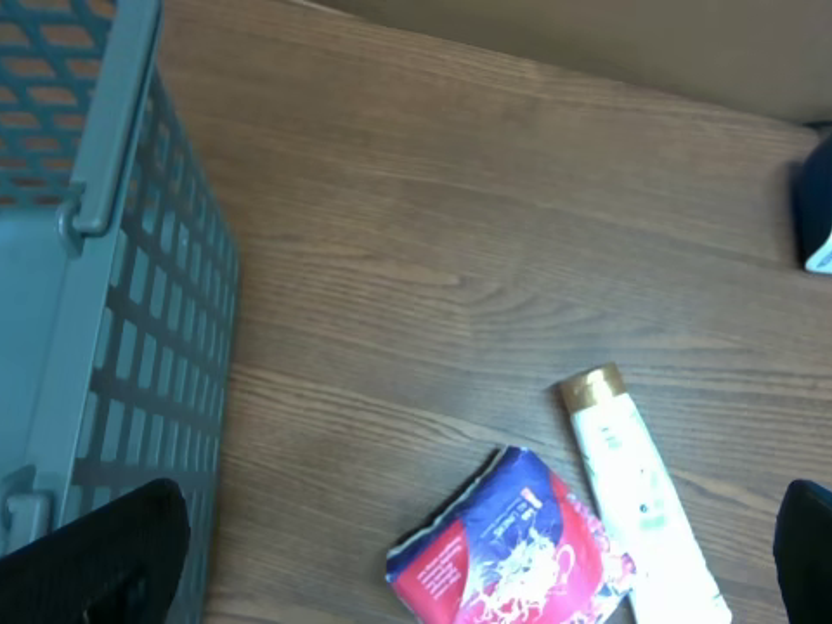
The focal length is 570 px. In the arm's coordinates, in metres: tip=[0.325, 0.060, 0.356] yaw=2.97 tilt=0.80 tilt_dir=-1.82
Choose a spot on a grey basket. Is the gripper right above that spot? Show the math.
Grey basket: at (78, 259)
Spot straight below the gripper: (429, 510)
Error right in the picture ≈ -0.139 m
Error up in the picture ≈ 0.087 m
Picture right, in the arm's axes = (cos(yaw), sin(yaw)) = (cos(2.97), sin(2.97)) = (-0.985, 0.171)
Picture up, in the arm's axes = (-sin(yaw), cos(yaw)) = (-0.171, -0.985)
Move = error right × picture right + error up × picture up = -0.139 × (-0.985, 0.171) + 0.087 × (-0.171, -0.985) = (0.122, -0.109) m
Target = tip + move = (0.325, 0.060) + (0.122, -0.109) = (0.447, -0.049) m
Length of the move = √(0.122² + (-0.109)²) = 0.164 m
Lined up (within 0.02 m)? 0.164 ≥ 0.02, so no
